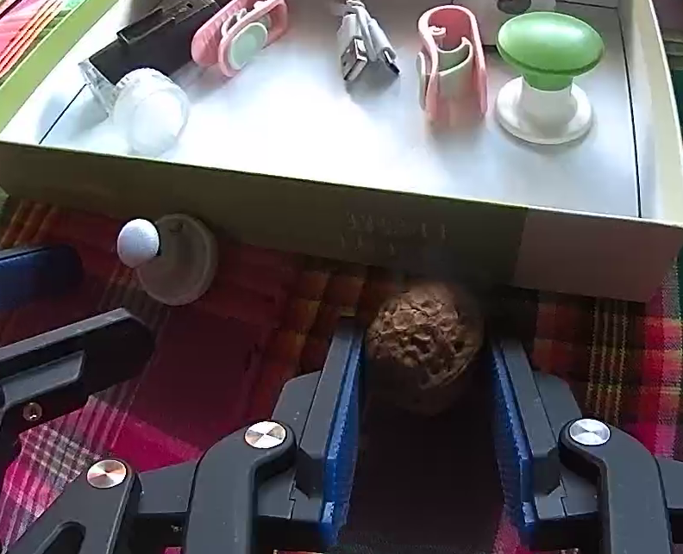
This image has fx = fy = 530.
How far off is the spot at pixel (77, 469) from whoever took this picture? 13.2 centimetres
Which object has the greater depth, the spot at pixel (632, 214) or the spot at pixel (403, 100)? the spot at pixel (403, 100)
Please report the distance between the lens and the spot at pixel (23, 239). 18.0 centimetres
Distance from the spot at pixel (403, 100) to the spot at pixel (77, 469)? 16.0 centimetres
Okay, the spot at pixel (568, 417) versus the spot at pixel (498, 532): which one's closer to the camera? the spot at pixel (568, 417)
What is the true 3D distance from the spot at pixel (498, 532) to the spot at pixel (23, 239)? 18.7 centimetres
Between the spot at pixel (353, 129) and the spot at pixel (632, 214), what's the distance? 9.5 centimetres
